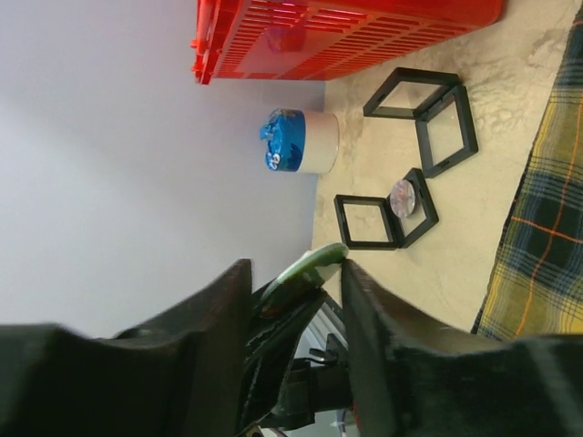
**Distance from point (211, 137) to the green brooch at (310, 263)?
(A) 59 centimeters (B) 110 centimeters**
(A)

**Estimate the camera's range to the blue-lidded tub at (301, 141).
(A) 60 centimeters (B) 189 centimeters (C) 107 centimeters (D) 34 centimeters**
(A)

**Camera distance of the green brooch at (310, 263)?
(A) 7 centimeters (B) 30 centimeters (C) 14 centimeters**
(C)

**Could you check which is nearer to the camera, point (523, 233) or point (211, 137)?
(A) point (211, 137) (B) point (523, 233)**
(B)

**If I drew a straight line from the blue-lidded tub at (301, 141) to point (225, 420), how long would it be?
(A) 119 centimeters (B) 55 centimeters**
(B)

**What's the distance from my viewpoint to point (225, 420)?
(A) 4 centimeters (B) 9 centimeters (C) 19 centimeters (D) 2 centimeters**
(B)

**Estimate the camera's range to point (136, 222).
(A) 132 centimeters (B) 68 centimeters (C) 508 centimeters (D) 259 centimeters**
(B)

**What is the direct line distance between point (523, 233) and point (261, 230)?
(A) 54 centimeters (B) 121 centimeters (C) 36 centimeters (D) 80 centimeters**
(A)

